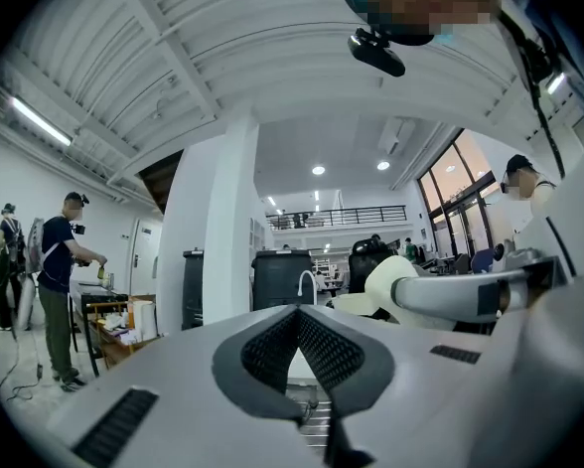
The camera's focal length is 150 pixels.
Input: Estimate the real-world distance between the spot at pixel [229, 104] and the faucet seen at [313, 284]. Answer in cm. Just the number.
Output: 209.6
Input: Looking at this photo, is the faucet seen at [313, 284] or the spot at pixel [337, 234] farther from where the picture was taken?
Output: spot at pixel [337, 234]
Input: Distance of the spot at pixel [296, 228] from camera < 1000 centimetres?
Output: yes
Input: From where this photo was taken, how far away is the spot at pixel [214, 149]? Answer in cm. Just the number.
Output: 160.0
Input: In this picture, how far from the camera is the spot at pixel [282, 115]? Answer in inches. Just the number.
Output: 51.0
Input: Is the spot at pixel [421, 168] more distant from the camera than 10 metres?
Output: no
